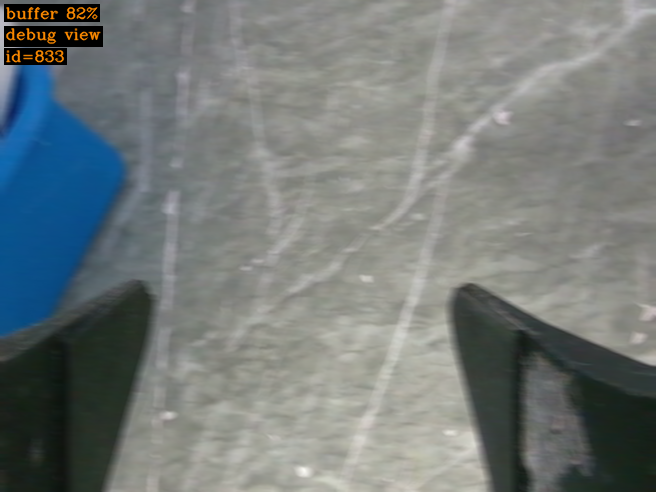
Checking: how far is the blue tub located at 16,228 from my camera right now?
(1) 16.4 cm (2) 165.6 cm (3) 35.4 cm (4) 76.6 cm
3
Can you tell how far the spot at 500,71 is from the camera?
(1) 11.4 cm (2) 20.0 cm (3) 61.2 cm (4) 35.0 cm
4
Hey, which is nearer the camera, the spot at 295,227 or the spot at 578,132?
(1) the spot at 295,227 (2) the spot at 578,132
2
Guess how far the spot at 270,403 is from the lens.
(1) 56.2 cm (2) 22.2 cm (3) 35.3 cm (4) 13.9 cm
3
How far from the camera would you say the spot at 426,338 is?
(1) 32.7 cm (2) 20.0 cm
1
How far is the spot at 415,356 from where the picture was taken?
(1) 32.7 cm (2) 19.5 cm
1
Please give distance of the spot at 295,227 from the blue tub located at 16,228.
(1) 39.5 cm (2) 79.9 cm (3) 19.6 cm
3
